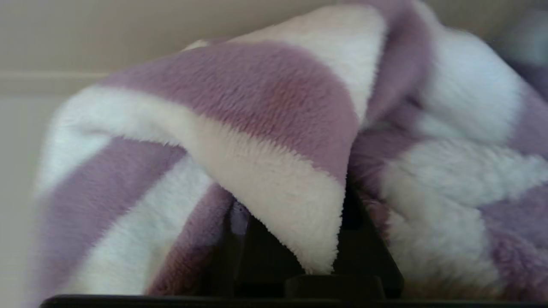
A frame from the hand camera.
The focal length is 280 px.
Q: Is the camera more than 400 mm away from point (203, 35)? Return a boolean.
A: False
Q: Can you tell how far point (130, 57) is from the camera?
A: Point (130, 57) sits about 164 mm away.
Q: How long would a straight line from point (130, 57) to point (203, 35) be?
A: roughly 47 mm
